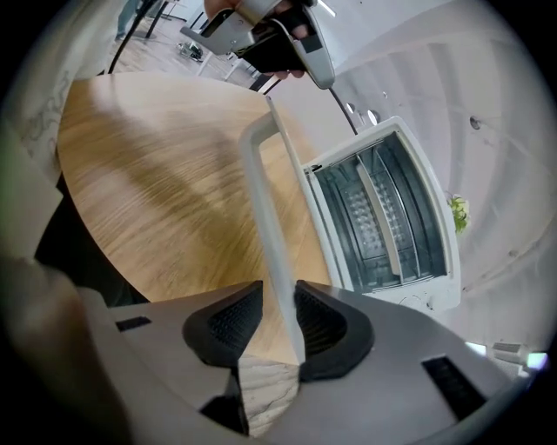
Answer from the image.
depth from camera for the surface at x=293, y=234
8.7 in

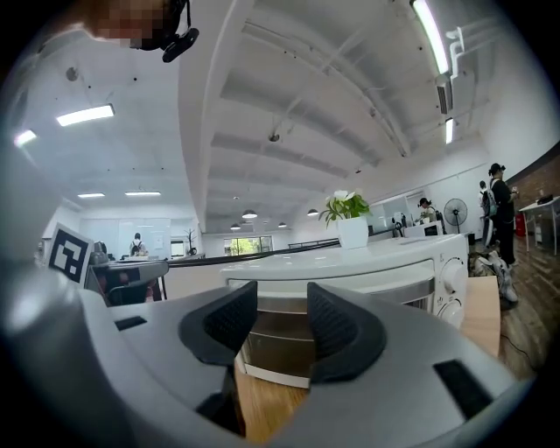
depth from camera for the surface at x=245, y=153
140.2 in

